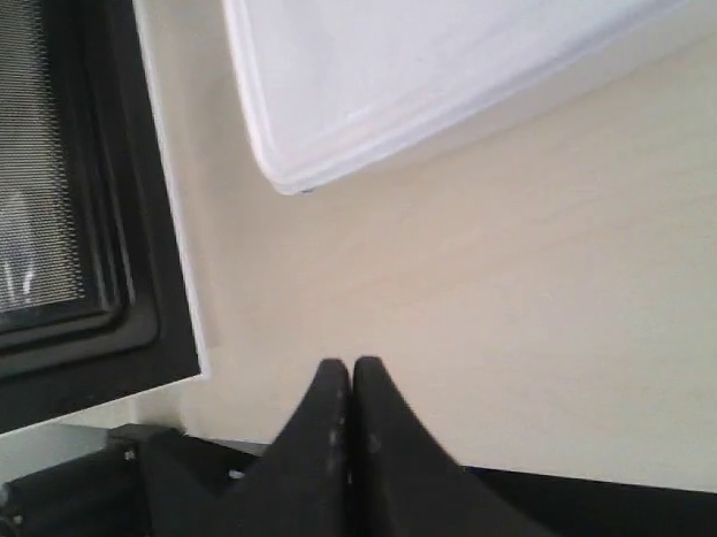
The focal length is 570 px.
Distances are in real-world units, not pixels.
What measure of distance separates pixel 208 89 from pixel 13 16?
5.34 inches

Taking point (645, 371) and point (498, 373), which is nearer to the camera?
point (645, 371)

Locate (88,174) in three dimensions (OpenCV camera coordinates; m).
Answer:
(-0.181, -0.063, 0.378)

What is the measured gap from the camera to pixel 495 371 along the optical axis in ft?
0.771

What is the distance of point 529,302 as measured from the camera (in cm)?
21.8

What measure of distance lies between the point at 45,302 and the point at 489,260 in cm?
28.1

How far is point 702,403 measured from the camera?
0.178 m

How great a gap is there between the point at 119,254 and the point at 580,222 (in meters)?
0.300

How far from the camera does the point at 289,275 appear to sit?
0.339 meters

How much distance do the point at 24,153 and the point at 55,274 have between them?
3.19 inches

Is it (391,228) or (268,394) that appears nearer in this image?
(391,228)

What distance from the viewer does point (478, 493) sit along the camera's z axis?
0.235 ft

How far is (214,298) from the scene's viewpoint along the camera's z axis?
1.354 ft

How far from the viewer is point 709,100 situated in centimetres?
16.6

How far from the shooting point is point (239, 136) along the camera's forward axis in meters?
0.362

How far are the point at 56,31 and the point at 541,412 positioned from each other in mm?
386

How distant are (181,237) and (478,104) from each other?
311 mm

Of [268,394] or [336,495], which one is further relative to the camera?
[268,394]

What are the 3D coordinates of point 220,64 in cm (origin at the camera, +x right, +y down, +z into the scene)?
(-9.0, -13.3, 36.7)

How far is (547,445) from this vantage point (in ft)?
0.727

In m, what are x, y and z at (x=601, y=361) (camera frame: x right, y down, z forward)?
(0.084, 0.032, 0.200)

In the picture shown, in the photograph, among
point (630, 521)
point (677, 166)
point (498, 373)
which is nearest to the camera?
point (677, 166)

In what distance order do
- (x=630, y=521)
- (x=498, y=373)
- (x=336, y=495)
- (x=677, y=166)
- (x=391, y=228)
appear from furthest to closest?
(x=391, y=228), (x=498, y=373), (x=630, y=521), (x=677, y=166), (x=336, y=495)
